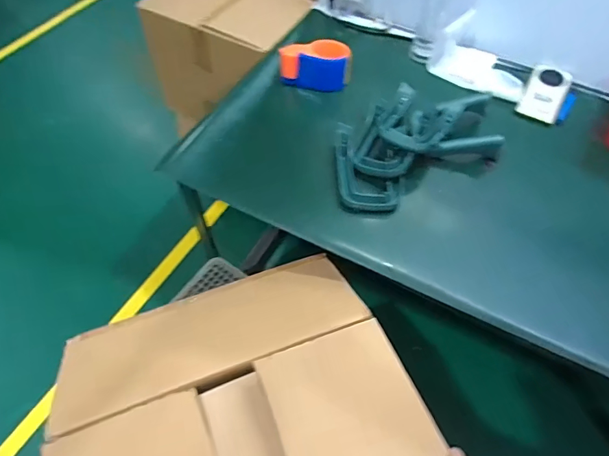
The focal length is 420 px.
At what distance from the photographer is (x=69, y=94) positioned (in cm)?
190.7

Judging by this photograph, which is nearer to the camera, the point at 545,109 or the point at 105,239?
the point at 545,109

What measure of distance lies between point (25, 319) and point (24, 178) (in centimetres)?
60.8

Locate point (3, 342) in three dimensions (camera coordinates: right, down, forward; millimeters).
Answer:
(-1208, 460, 1672)

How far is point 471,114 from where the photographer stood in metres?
0.823

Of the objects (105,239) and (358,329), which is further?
(105,239)

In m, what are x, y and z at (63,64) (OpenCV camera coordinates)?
(-1.107, -0.751, 1.916)

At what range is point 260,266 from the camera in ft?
4.714

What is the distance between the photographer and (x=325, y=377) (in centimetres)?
58.0

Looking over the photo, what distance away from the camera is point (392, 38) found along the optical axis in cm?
96.7

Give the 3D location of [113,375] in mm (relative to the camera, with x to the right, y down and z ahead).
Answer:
(-283, 218, 616)

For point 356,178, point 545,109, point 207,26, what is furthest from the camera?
point 207,26

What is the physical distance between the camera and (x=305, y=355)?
0.592 m

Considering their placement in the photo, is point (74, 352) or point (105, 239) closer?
point (74, 352)

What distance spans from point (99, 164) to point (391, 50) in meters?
1.557

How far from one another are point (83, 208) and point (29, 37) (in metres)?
0.883

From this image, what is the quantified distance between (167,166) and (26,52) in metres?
1.684

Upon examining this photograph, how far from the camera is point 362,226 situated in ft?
2.972

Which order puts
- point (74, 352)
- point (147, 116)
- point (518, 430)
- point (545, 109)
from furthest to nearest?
point (147, 116)
point (518, 430)
point (545, 109)
point (74, 352)

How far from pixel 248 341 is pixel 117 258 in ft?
4.841

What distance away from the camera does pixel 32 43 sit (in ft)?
6.477

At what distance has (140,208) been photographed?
2061 mm

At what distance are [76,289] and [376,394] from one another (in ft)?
5.559
